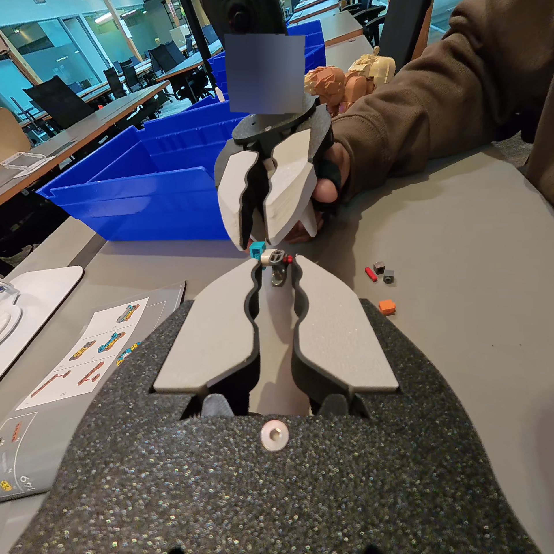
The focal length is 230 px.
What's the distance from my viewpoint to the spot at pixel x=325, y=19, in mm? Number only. 1905
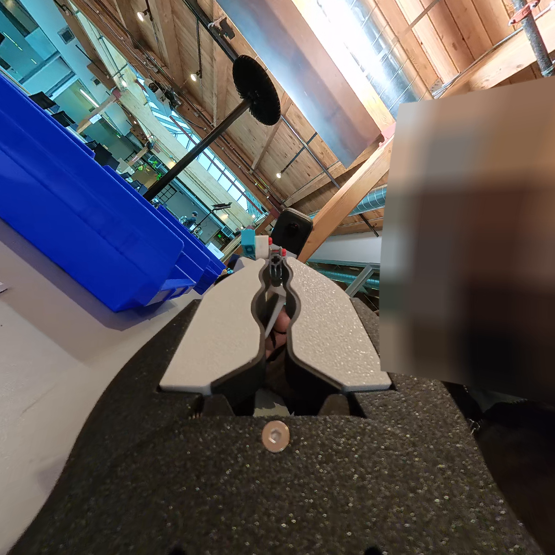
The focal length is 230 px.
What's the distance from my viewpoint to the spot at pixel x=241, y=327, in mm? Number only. 82
